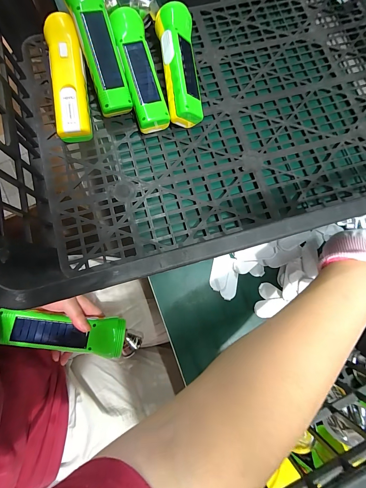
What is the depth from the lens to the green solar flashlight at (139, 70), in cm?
33.5
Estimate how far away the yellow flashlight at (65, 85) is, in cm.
32.4
